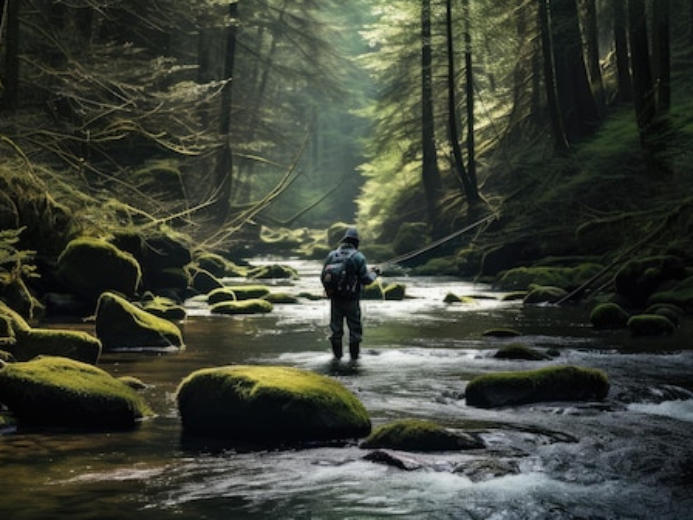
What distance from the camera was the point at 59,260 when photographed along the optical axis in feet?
55.2

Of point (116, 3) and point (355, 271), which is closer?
point (355, 271)

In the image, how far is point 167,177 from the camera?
909 inches

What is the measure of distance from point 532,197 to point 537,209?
0.90m

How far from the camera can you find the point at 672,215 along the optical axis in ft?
58.5

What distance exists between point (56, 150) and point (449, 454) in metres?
9.73

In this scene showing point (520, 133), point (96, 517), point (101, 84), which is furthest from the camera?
point (520, 133)

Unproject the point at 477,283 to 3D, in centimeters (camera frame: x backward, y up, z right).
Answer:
(-2532, -66, 362)

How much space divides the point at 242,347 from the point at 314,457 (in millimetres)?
6196

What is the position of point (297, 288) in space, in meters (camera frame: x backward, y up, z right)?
(-24.47, -0.76, -1.30)

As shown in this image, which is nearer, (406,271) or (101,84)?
(101,84)

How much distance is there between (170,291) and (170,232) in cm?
384

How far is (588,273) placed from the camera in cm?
2098

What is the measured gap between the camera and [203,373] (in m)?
8.07

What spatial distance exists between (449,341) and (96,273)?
22.8 feet

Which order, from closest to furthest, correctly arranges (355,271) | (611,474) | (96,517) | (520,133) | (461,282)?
(96,517) < (611,474) < (355,271) < (461,282) < (520,133)

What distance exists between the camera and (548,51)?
2570 cm

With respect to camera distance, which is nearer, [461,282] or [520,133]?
[461,282]

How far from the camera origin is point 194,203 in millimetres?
23996

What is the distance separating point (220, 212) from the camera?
29263 mm

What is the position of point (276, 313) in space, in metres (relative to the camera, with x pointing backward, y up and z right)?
(-18.49, -1.07, -1.41)

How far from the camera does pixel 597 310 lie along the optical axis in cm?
1524

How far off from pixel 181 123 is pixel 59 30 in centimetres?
534
